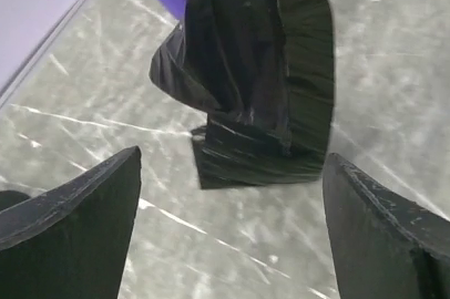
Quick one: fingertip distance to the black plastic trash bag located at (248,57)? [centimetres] The black plastic trash bag located at (248,57) is 5.2 cm away.
